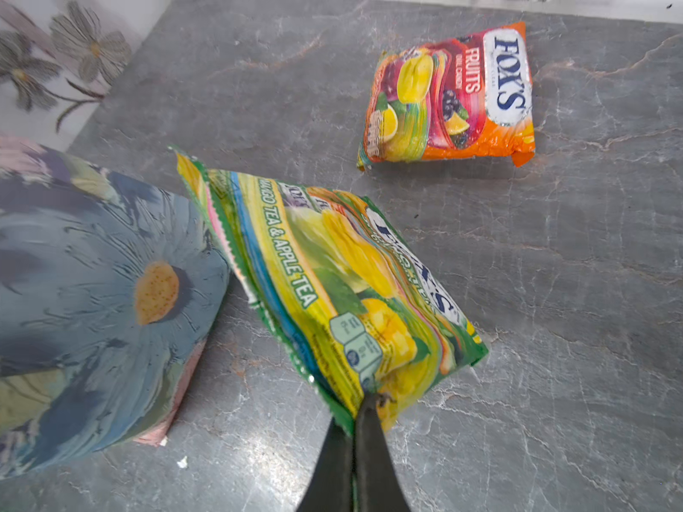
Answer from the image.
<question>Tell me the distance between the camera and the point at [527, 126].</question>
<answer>around 8.1 inches</answer>
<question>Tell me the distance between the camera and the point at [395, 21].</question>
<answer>around 12.4 inches</answer>
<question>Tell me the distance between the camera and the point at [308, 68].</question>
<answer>around 13.4 inches</answer>
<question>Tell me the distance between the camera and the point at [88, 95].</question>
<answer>around 19.5 inches</answer>
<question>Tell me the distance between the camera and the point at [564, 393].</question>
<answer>around 7.2 inches</answer>
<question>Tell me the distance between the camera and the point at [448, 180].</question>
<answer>around 9.7 inches</answer>
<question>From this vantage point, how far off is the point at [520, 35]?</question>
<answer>around 9.0 inches</answer>
